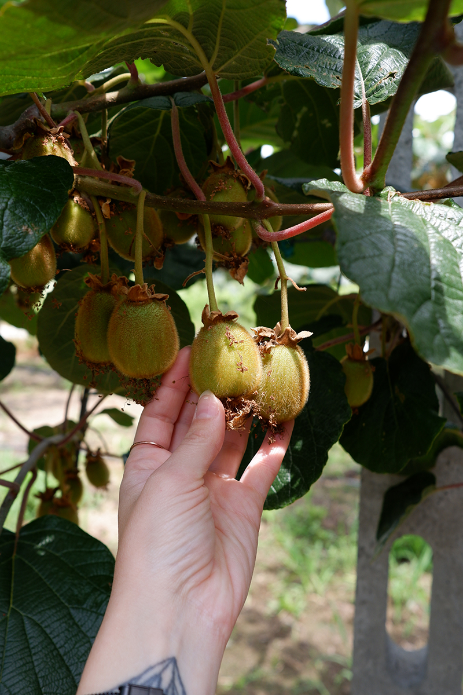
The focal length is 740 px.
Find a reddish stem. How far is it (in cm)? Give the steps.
Position in the image: (349, 100)
Endpoints: (349, 189), (351, 0)
Size in pixels = sqrt((351 - 349)^2 + (189 - 0)^2) = 189 px
Actual size ≈ 9.4 cm
Distance from the camera = focal length * actual size / size in pixels = 740 * 9.4 / 189 = 36.8 cm
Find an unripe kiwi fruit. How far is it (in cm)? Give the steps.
Position in the image: (142, 335)
Endpoints: (139, 285), (144, 378)
Size in pixels = sqrt((144 - 139)^2 + (378 - 285)^2) = 93 px
Actual size ≈ 5.4 cm
Distance from the camera = focal length * actual size / size in pixels = 740 * 5.4 / 93 = 43.0 cm
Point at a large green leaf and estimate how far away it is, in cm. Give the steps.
Position in the image: (307, 431)
Endpoints: (275, 508), (337, 361)
Size in pixels = sqrt((337 - 275)^2 + (508 - 361)^2) = 160 px
Actual size ≈ 10.8 cm
Distance from the camera = focal length * actual size / size in pixels = 740 * 10.8 / 160 = 50.0 cm
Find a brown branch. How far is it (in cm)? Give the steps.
Position in the image: (204, 205)
Endpoints: (76, 188), (330, 209)
Size in pixels = sqrt((330 - 76)^2 + (209 - 188)^2) = 255 px
Actual size ≈ 15.2 cm
Distance from the camera = focal length * actual size / size in pixels = 740 * 15.2 / 255 = 44.1 cm
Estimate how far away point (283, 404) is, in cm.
42.6
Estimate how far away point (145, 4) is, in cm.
35.9
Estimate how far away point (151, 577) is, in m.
0.422
